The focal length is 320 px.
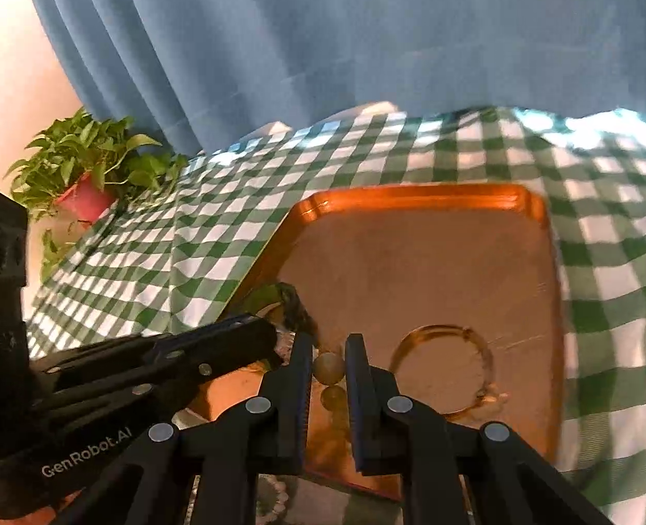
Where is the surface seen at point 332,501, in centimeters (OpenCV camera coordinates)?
(0.4, 13.0, 13.6)

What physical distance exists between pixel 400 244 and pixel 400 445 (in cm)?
21.1

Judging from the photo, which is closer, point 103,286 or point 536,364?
point 536,364

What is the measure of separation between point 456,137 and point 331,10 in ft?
0.88

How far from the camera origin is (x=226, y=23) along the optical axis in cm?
41.1

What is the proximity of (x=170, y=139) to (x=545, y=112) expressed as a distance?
67.7cm

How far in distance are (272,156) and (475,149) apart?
1.078 ft

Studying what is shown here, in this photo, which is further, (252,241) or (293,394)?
(252,241)

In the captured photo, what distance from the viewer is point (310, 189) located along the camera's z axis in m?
0.38

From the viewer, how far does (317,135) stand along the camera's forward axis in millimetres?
511

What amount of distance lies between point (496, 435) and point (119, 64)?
32.27 inches

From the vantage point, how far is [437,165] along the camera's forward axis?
1.060 feet

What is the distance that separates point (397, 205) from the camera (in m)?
0.30

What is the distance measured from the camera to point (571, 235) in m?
0.20

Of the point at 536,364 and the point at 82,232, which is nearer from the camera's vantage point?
the point at 536,364

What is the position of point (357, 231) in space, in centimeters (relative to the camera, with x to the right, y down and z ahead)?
(3.2, -2.9, 29.7)

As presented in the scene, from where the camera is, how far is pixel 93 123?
45.8 centimetres

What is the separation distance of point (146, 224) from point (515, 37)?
639 mm

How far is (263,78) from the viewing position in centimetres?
47.3

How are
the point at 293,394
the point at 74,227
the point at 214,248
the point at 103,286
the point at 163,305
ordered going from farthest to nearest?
the point at 74,227 > the point at 103,286 > the point at 214,248 > the point at 163,305 > the point at 293,394

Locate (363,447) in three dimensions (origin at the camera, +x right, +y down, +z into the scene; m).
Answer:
(0.010, 0.045, 0.068)

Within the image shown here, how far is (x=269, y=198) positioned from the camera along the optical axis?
397 mm

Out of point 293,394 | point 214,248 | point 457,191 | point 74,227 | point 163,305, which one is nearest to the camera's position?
point 293,394
